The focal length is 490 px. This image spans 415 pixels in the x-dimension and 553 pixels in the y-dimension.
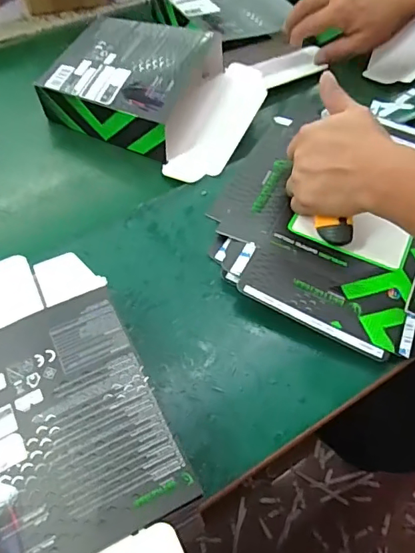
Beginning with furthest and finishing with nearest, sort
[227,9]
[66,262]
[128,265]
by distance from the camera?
[227,9] > [128,265] > [66,262]

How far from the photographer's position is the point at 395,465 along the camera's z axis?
0.701 m

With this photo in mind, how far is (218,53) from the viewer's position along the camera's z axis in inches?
25.35

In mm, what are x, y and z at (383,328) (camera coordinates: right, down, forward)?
(168, 50, 467)

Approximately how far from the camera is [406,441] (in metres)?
0.692

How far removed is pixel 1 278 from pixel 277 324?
0.252 meters

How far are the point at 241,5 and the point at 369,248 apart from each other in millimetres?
444

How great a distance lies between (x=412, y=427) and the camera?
687mm

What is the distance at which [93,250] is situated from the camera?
531 millimetres

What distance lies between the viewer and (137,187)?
586 millimetres

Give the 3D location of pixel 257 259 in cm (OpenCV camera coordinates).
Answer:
(5.1, -1.8, 50.0)

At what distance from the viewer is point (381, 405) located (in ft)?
2.308

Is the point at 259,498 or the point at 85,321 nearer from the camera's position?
the point at 85,321

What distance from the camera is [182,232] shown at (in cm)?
54.1

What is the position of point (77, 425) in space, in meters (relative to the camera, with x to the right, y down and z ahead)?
(-0.092, 0.106, 0.345)

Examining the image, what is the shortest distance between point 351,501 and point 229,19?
1007mm

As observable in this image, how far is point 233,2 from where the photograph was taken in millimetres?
740

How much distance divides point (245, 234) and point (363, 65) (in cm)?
40.8

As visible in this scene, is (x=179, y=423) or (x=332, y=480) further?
(x=332, y=480)

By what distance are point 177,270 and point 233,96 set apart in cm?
26.7

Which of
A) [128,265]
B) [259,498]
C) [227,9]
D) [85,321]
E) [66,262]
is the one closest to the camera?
[85,321]

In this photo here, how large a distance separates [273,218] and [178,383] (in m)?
0.217

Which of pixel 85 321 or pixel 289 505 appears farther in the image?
pixel 289 505
